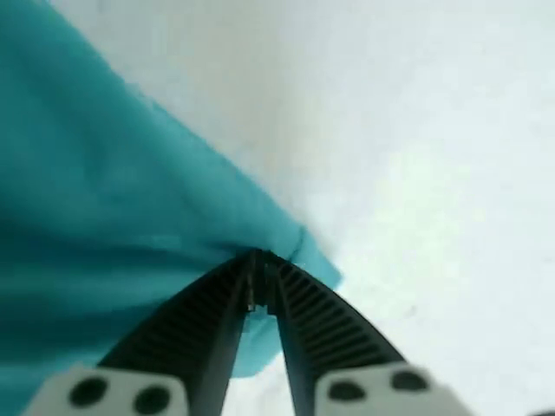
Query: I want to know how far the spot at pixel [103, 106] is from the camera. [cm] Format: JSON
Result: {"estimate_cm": 12.1}
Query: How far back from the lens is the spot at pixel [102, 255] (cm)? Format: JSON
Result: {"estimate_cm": 13.0}
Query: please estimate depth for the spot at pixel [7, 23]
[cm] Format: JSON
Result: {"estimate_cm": 11.3}
